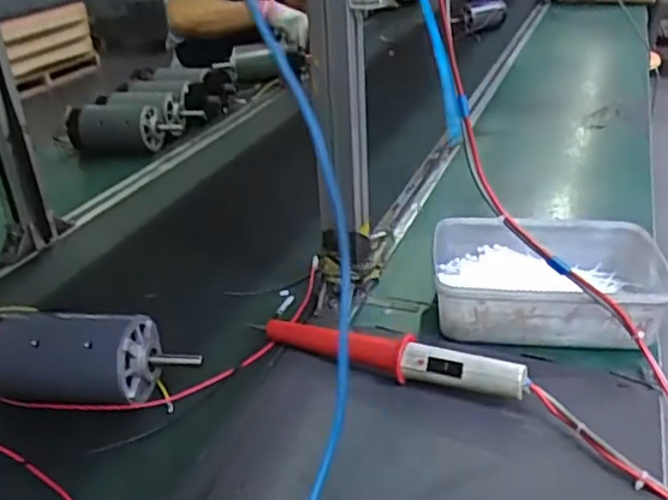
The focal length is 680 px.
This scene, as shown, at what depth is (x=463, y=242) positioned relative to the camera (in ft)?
2.475

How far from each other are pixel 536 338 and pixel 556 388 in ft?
0.192

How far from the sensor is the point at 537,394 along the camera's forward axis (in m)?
0.558

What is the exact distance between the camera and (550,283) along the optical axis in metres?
0.748

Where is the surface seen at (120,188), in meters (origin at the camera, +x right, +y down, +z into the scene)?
(-0.358, -0.104, 1.140)

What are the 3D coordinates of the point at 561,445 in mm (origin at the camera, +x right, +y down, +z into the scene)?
(183, 157, 546)

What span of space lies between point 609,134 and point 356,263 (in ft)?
2.409

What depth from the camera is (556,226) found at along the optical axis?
73.3cm

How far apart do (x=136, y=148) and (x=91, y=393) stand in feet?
2.520

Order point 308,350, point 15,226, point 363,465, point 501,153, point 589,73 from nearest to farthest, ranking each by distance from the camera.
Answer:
1. point 363,465
2. point 308,350
3. point 15,226
4. point 501,153
5. point 589,73

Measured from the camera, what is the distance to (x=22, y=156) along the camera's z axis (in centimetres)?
87.5

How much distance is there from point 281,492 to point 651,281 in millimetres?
429

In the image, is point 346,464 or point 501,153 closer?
point 346,464

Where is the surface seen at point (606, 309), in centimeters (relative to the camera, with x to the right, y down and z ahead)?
(24.5, 5.4, 61.1)

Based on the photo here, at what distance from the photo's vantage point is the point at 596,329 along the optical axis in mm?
627

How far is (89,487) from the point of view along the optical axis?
1.747 ft

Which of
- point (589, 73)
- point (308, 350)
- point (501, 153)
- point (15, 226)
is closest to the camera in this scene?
point (308, 350)

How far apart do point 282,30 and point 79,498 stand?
165.2cm

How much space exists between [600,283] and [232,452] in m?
0.419

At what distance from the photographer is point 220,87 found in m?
1.479

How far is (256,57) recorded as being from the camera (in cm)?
171.4

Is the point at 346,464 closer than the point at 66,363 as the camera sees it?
Yes

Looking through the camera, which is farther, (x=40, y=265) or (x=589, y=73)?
(x=589, y=73)
